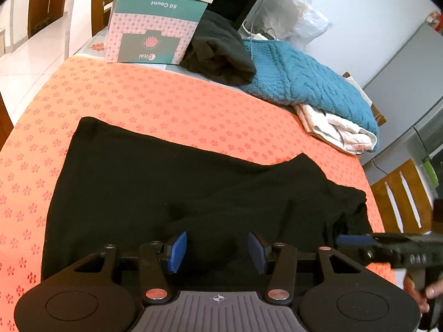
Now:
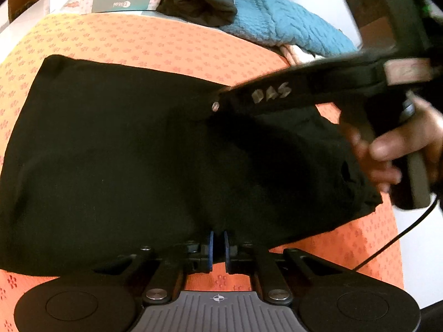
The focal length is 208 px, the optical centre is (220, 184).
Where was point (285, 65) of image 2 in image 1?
[297, 124]
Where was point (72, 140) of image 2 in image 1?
[115, 215]
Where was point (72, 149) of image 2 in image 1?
[115, 223]
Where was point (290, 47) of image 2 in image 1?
[303, 106]
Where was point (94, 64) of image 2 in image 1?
[126, 133]
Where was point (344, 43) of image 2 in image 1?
[354, 98]
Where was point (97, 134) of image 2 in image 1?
[137, 211]
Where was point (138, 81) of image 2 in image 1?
[170, 157]
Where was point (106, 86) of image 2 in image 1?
[141, 161]
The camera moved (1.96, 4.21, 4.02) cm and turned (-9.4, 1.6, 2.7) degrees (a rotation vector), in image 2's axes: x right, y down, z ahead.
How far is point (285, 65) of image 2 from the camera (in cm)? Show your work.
Match in image 1: (297, 124)
Lens distortion: too large to triangulate
Estimated depth ≈ 37.4 cm
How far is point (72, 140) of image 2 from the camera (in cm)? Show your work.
Match in image 1: (115, 215)
Lens distortion: too large to triangulate
Estimated depth ≈ 14.0 cm
